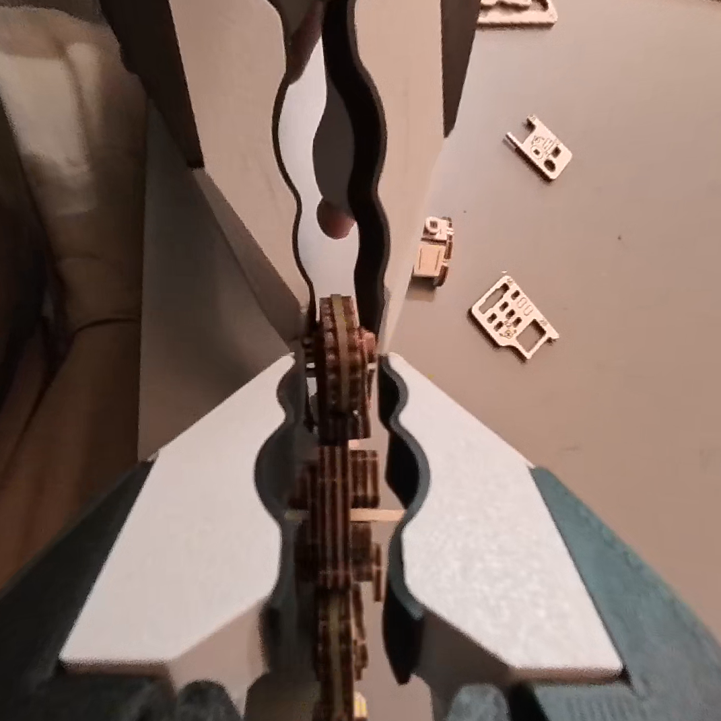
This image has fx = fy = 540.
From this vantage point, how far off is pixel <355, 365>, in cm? About 14.8 centimeters
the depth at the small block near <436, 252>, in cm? About 22.9 centimeters
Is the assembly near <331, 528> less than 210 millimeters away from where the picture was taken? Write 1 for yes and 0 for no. 1
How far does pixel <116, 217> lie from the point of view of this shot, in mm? About 265 millimeters
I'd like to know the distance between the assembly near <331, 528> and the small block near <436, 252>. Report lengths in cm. About 12.9 centimeters
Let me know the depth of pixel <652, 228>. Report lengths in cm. About 29.8 centimeters
